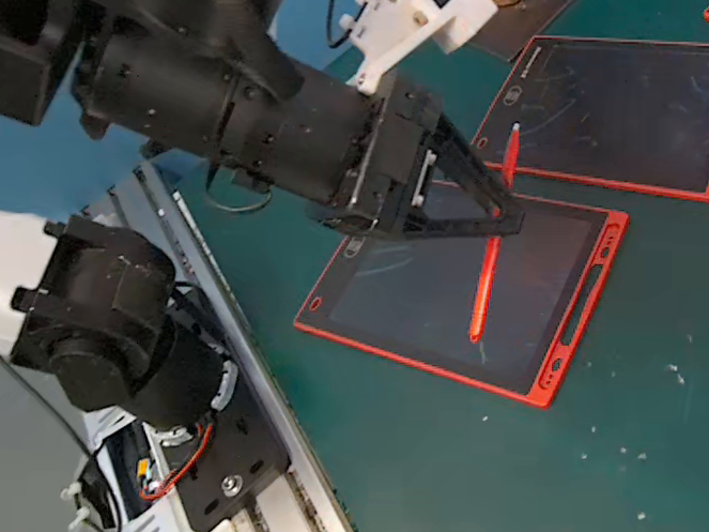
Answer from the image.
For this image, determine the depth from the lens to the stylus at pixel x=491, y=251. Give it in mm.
Somewhere near 437 millimeters.
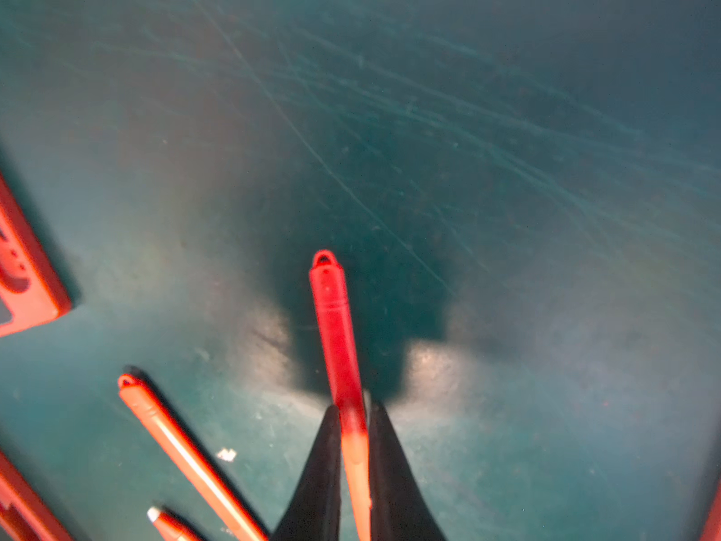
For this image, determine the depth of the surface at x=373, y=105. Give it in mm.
Somewhere near 70 millimeters.
